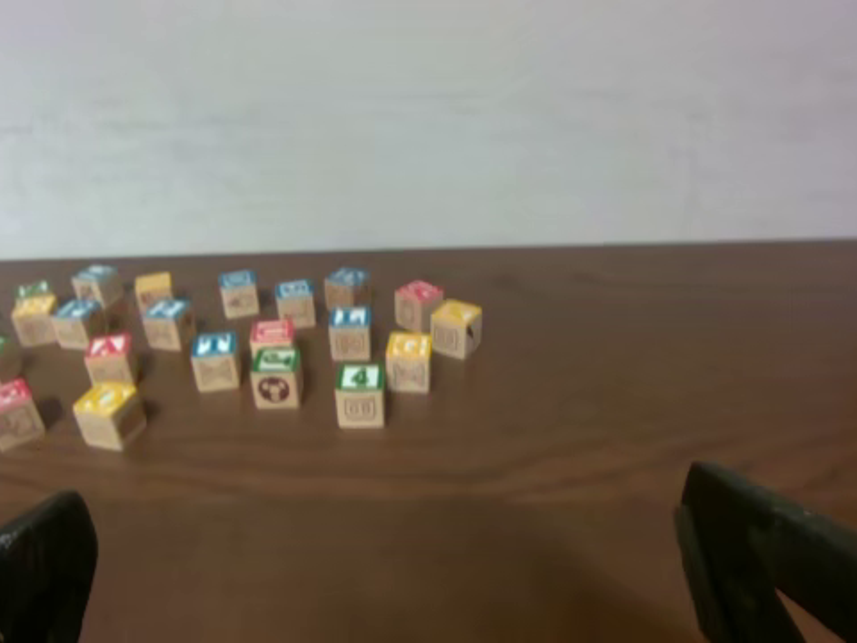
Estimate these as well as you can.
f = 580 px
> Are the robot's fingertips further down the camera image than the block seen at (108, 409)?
Yes.
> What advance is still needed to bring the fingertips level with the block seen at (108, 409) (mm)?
The block seen at (108, 409): 230 millimeters.
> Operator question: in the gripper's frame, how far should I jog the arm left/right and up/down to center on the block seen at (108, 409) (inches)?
It's 6.4 inches left and 5.1 inches down in the gripper's frame.
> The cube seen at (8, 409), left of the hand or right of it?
Should be left.
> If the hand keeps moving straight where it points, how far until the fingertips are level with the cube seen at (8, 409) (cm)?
Roughly 23.5 centimeters.
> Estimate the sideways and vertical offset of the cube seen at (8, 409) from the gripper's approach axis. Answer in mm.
The alignment correction needed for the cube seen at (8, 409) in the gripper's own frame is 231 millimeters left and 133 millimeters down.
